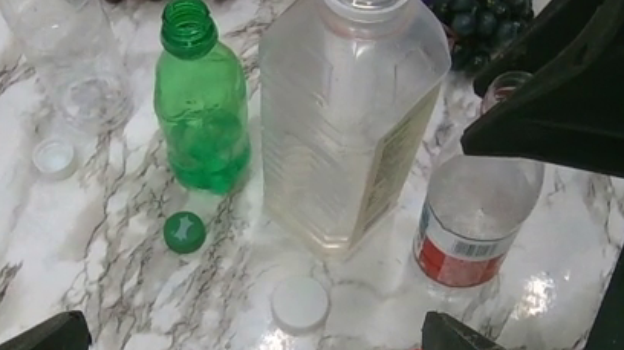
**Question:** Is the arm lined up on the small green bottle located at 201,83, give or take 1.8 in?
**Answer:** no

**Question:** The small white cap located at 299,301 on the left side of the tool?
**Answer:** no

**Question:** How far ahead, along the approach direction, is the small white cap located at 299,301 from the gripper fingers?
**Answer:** about 15.7 cm

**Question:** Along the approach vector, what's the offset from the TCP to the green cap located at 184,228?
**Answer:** about 20.8 cm

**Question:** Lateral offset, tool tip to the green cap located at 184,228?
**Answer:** 6.1 cm left

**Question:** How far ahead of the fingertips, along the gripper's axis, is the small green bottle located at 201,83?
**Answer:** about 21.7 cm

